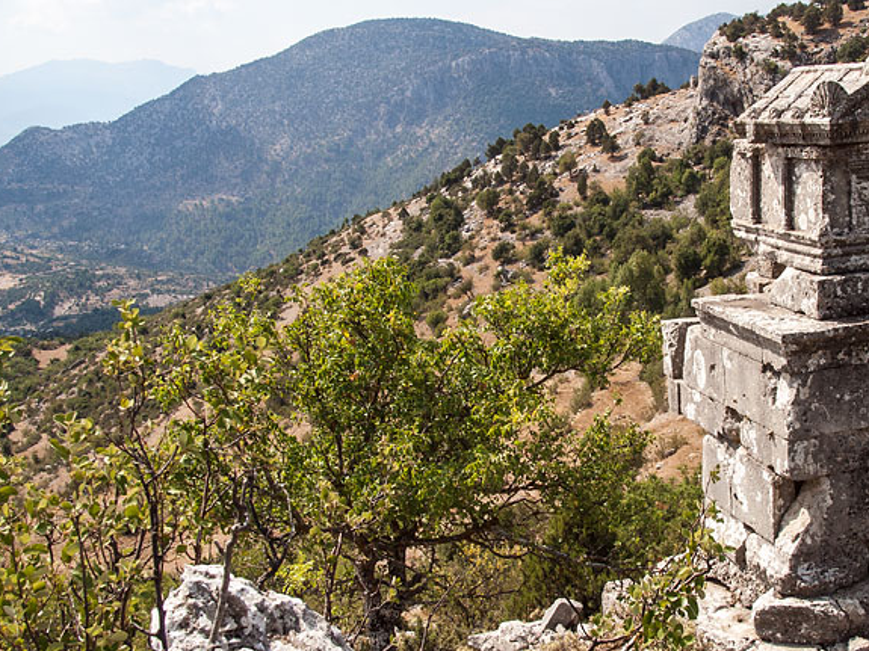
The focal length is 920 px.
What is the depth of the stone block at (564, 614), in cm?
765.6
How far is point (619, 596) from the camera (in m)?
6.930
